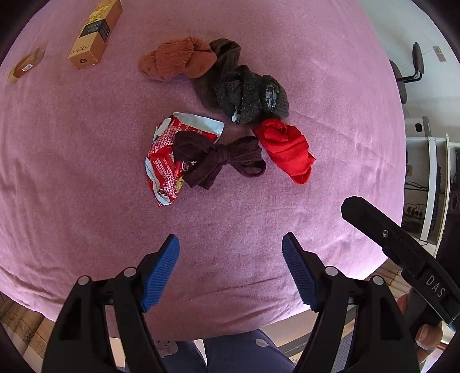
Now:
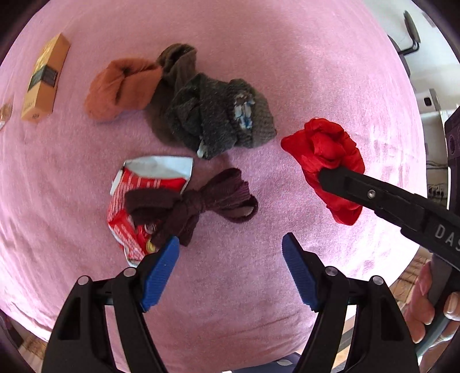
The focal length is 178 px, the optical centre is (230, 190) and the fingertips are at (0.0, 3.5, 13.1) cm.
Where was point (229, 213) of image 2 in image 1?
[243, 170]
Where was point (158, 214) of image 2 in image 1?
[196, 156]
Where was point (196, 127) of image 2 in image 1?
[238, 98]
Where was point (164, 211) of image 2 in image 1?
[202, 155]
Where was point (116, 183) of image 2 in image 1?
[164, 127]
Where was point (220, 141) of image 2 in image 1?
[251, 112]
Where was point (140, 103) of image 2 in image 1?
[197, 73]
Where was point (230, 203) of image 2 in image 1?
[249, 159]
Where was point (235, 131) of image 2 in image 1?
[262, 107]
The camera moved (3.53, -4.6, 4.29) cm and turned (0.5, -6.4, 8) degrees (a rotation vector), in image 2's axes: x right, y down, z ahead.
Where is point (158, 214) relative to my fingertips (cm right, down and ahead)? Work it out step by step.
Match in image 1: (196, 156)
Lens distortion: small
Corrected for the turn = (196, 156) rotated by (-0.5, 6.4, -8) degrees = (212, 162)
Parallax in x = 212 - 158 = 54 px
Pixels from centre = 212 - 230 = -18 px
Depth = (focal length * move right - pixels from centre * move ahead) / parallax = (178 * 3.53 - (-18) * 4.29) / 54 = (628.34 - (-77.22)) / 54 = 705.56 / 54 = 13.1 cm
Right of the camera ~ -5.7 cm
Down from the camera ~ 1.9 cm
From the fingertips = (right, down, depth) - fingertips = (-5.7, 1.9, 13.1) - (0.0, 3.5, 13.1) = (-5.7, -1.6, 0.0) cm
Would the fingertips close on that exact spot? no
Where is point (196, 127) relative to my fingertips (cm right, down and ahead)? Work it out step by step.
Match in image 1: (238, 98)
Lens distortion: large, but it mostly cancels out here
Corrected for the turn = (238, 98) rotated by (-0.5, 6.4, -8) degrees = (245, 98)
Parallax in x = 245 - 196 = 49 px
Pixels from centre = 245 - 230 = 15 px
Depth = (focal length * move right - pixels from centre * move ahead) / parallax = (178 * 3.53 - 15 * 4.29) / 49 = (628.34 - 64.35) / 49 = 563.99 / 49 = 11.5 cm
Right of the camera ~ -2.3 cm
Down from the camera ~ -4.4 cm
From the fingertips = (right, down, depth) - fingertips = (-2.3, -4.4, 11.5) - (0.0, 3.5, 13.1) = (-2.3, -7.9, -1.6) cm
Would the fingertips close on that exact spot? no
